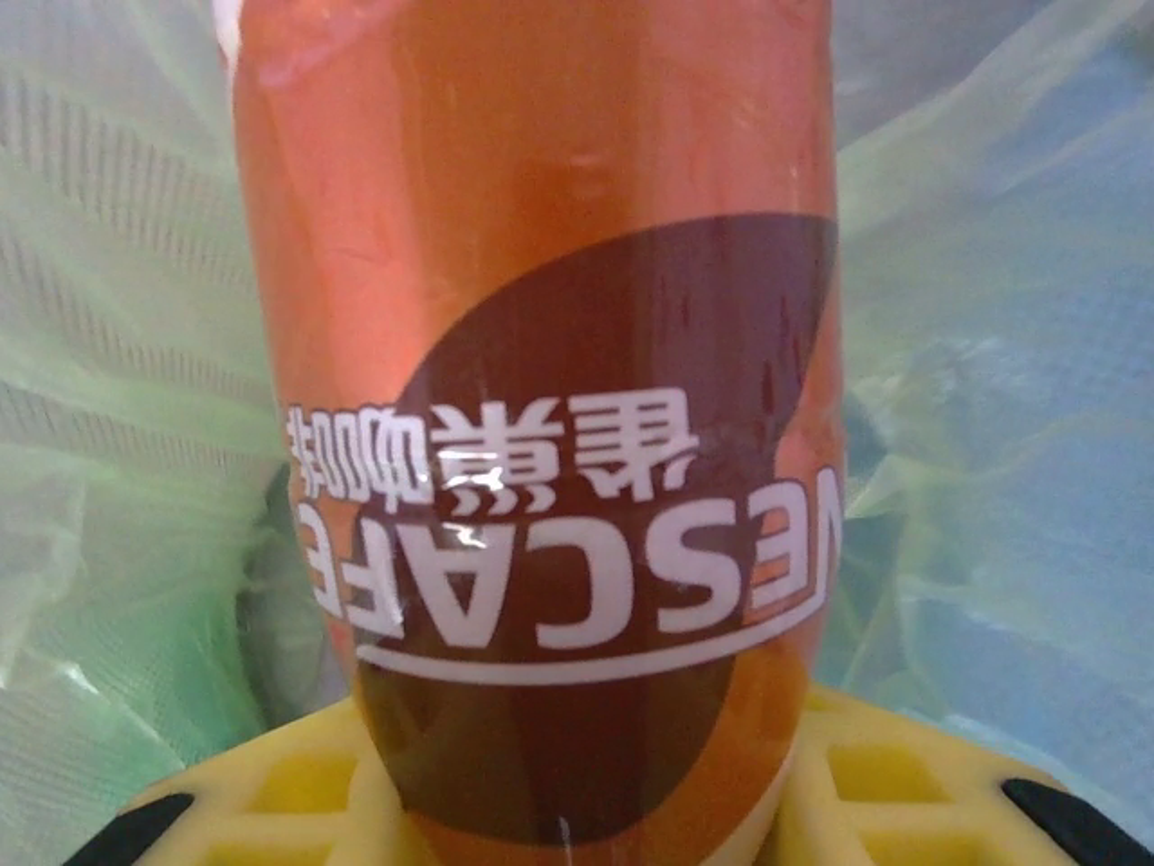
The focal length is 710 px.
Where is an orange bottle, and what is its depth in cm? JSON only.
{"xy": [541, 361], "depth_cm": 5.1}
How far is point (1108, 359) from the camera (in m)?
0.10
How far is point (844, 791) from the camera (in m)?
0.07
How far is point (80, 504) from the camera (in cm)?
17.2
